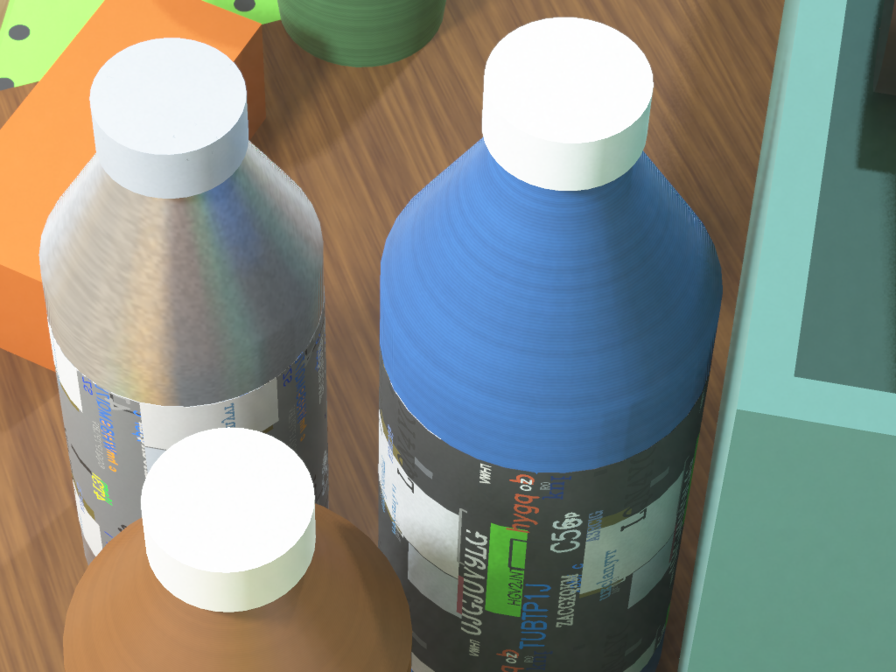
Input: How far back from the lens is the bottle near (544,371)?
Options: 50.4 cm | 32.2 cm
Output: 50.4 cm
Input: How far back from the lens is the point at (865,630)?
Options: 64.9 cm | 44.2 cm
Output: 44.2 cm
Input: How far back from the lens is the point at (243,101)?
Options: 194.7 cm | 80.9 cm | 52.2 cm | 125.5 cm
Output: 52.2 cm
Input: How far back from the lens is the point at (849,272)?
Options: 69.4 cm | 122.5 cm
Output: 69.4 cm
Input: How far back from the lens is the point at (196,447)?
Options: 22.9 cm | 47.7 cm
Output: 47.7 cm
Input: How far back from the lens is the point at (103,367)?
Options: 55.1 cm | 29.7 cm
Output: 55.1 cm
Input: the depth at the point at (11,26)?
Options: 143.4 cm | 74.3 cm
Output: 74.3 cm
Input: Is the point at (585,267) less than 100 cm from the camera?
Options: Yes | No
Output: Yes
